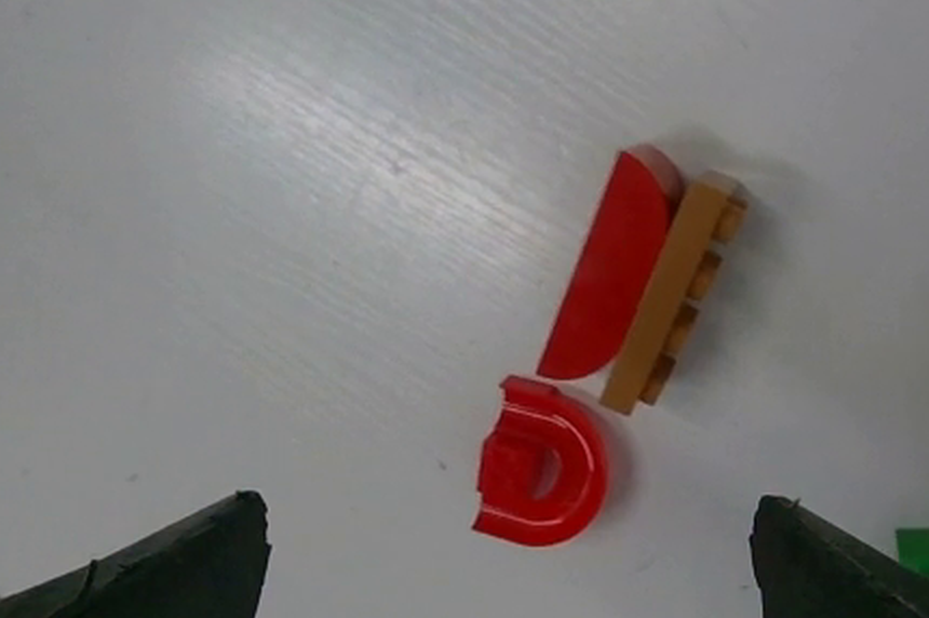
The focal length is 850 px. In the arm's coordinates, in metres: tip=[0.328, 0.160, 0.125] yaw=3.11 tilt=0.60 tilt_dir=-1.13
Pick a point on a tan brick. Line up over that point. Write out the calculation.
Tan brick: pixel (679, 297)
Going straight down, the gripper lands at: (616, 373)
Offset right in the picture ~ 0.015 m
Offset up in the picture ~ 0.021 m
Picture right, in the arm's axes = (cos(yaw), sin(yaw)) = (cos(3.11), sin(3.11)) = (-1.000, 0.032)
Picture up, in the arm's axes = (-sin(yaw), cos(yaw)) = (-0.032, -1.000)
Move = offset right * picture right + offset up * picture up = 0.015 * (-1.000, 0.032) + 0.021 * (-0.032, -1.000) = (-0.016, -0.021) m
New position = tip + move = (0.328, 0.160) + (-0.016, -0.021) = (0.312, 0.139) m
Distance to move = sqrt((-0.016)**2 + (-0.021)**2) = 0.026 m
Lined up to begin with (within 0.02 m)? 0.026 >= 0.02, so no
